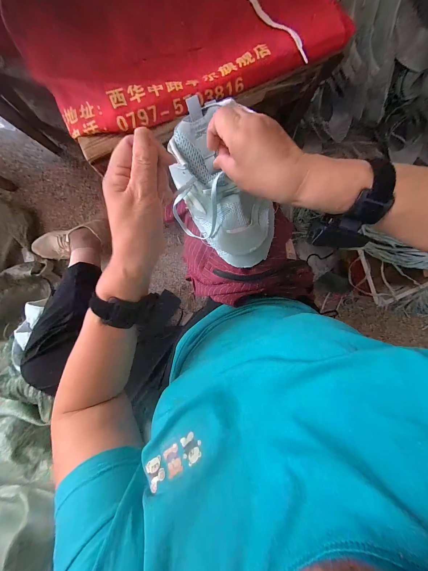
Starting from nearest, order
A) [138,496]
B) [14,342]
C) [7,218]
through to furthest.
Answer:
[138,496] < [14,342] < [7,218]

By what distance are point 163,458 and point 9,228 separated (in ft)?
2.877

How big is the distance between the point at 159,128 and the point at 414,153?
33.74 inches

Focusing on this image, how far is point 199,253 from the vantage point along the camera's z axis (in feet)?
1.338

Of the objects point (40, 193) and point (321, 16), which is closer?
point (321, 16)

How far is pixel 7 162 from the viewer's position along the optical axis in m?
0.705

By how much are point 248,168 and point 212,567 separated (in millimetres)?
326

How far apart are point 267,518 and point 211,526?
4.1cm

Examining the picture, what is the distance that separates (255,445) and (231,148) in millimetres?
293

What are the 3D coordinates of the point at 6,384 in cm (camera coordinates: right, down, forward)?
(-52.1, 24.9, 53.7)

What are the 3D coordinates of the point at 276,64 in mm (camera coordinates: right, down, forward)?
(88, -308, 297)

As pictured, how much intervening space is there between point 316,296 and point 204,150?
73.8 cm

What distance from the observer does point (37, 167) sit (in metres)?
0.720

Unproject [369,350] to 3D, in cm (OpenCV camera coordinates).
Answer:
(14.4, 6.1, 19.9)

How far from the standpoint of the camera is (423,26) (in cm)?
43.9

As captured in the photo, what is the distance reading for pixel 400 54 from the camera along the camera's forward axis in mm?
490

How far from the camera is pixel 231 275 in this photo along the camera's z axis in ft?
1.212

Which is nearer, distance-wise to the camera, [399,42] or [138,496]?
[138,496]

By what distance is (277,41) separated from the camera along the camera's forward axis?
0.290 metres

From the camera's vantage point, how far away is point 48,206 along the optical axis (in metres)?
0.746

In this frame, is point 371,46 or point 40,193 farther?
point 40,193

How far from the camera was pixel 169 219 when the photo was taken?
1.378 feet

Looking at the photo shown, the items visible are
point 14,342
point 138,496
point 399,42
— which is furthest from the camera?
point 14,342
